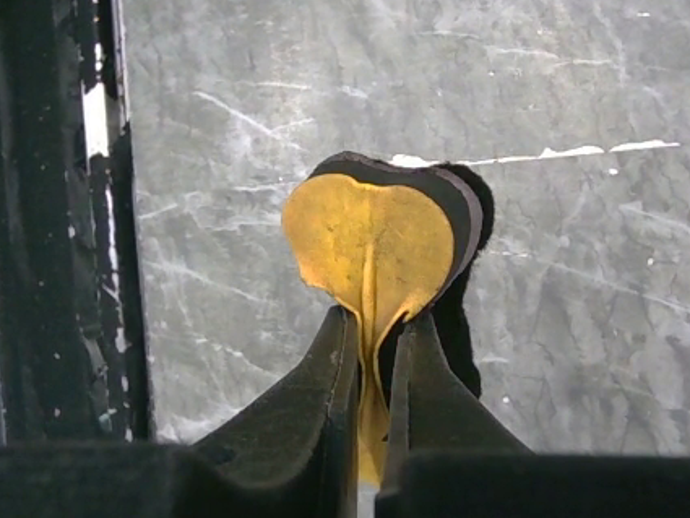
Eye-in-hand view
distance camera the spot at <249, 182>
roughly 291 millimeters
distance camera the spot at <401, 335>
roughly 124 millimeters
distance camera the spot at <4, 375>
roughly 320 millimeters
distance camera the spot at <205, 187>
roughly 296 millimeters
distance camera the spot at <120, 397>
roughly 309 millimeters
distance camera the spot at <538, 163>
roughly 261 millimeters
